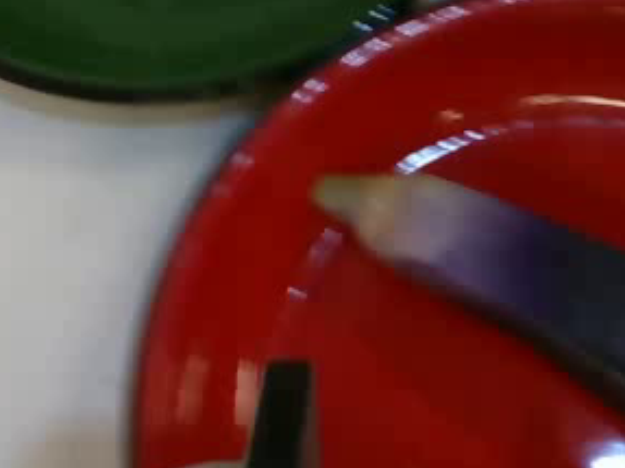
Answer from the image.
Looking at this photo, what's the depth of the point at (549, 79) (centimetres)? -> roughly 39.3 cm
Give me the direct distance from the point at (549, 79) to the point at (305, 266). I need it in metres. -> roughly 0.093 m
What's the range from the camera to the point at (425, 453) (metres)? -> roughly 0.381 m
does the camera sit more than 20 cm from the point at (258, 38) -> yes
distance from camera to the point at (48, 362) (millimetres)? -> roughly 397 mm
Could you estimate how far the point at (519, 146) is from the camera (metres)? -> roughly 0.395 m
